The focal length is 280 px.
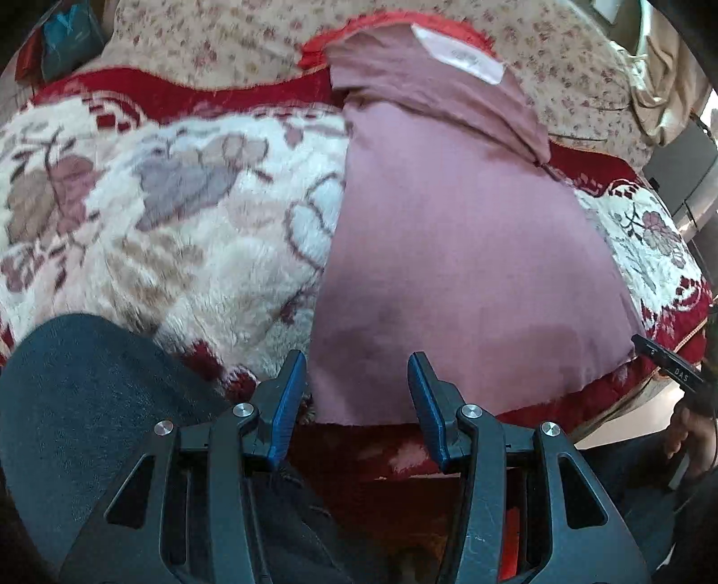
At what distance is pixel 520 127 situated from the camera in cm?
32.3

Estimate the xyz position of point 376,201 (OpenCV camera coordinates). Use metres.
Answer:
(0.014, -0.062, 0.180)

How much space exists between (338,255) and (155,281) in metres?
0.117

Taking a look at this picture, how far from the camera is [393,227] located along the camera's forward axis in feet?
0.569

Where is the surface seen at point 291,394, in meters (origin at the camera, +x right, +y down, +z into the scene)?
(-0.023, 0.036, 0.093)

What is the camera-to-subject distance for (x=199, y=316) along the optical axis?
140 mm

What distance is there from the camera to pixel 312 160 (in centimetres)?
21.4

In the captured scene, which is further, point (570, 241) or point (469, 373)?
point (570, 241)

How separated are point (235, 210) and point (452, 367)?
0.552 feet

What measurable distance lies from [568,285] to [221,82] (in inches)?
24.21

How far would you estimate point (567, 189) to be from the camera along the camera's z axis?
0.334 metres

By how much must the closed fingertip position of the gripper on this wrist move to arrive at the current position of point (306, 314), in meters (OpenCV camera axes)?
(-0.028, -0.023, 0.024)

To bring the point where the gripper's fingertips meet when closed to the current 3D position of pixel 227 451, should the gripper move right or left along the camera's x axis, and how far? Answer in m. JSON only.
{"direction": "left", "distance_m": 0.033}

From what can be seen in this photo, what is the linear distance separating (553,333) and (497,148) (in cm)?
26.7

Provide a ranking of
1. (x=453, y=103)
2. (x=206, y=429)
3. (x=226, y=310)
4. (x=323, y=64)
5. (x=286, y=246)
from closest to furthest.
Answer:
(x=206, y=429), (x=226, y=310), (x=286, y=246), (x=453, y=103), (x=323, y=64)

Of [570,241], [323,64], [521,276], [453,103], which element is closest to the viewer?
[521,276]

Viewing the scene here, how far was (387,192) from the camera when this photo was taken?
187 mm

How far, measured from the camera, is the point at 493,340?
16.0 centimetres

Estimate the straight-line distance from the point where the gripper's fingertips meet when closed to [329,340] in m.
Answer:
0.023

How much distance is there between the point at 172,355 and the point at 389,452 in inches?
5.82

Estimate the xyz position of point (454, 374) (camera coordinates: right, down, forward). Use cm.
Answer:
(5.7, 4.7, 14.9)

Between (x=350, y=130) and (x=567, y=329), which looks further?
(x=350, y=130)

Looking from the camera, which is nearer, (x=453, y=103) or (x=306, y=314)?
(x=306, y=314)

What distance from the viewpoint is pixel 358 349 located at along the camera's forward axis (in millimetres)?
146

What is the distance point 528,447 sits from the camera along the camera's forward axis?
0.207ft

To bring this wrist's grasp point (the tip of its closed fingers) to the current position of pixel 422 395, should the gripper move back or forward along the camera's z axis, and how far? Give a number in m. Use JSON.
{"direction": "back", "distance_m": 0.038}

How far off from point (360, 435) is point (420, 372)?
0.082 meters
